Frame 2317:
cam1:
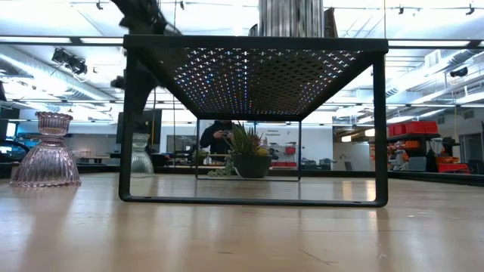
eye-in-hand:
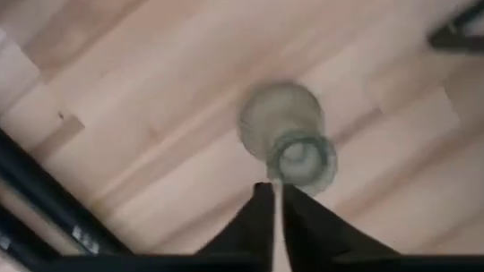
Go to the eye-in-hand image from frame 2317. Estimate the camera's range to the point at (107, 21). 22 centimetres
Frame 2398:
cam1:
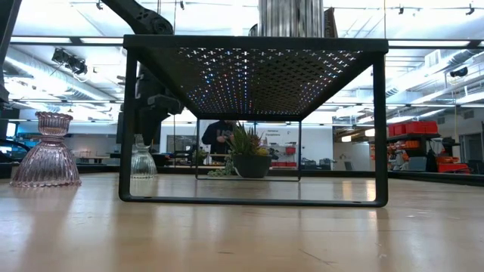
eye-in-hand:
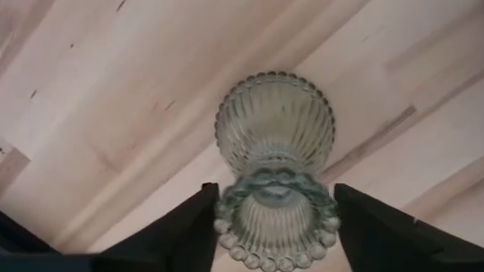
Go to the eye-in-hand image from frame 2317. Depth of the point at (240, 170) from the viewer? 25 centimetres
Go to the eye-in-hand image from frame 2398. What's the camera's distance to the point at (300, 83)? 15 centimetres
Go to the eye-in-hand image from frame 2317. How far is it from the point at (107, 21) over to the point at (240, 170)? 16 centimetres
